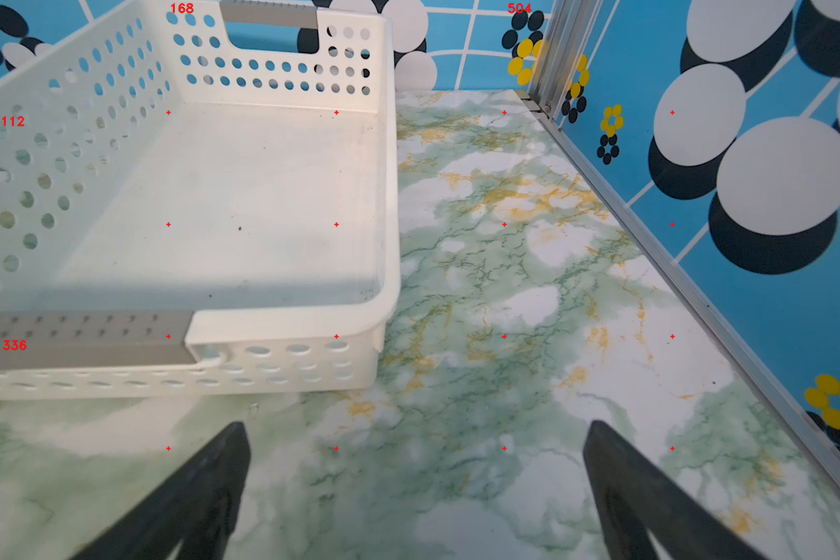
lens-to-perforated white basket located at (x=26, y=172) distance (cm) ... 18.2
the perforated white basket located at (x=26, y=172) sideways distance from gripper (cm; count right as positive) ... -20.2
